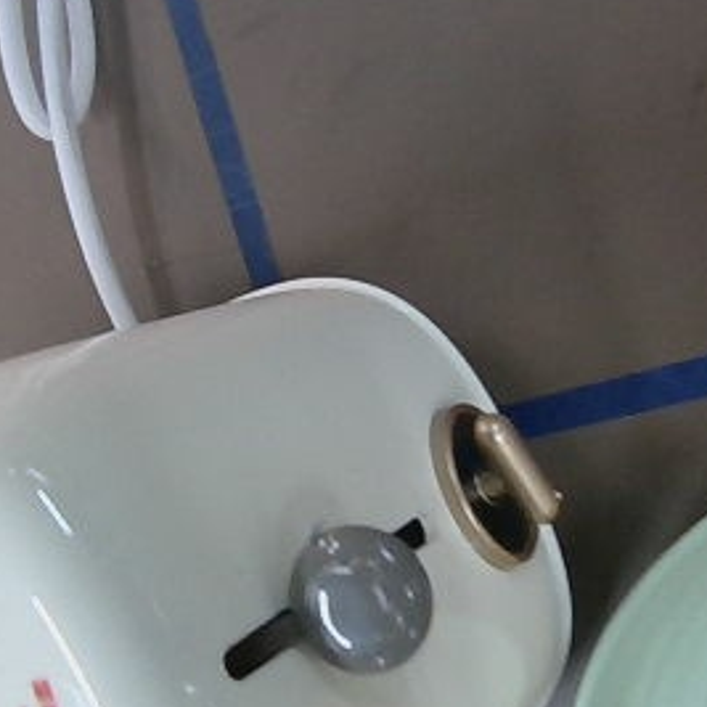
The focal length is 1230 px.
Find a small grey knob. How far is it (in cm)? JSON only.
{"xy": [361, 583], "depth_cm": 19.2}
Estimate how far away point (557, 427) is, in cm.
31.2
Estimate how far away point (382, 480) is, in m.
0.245
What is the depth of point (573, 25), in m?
0.290
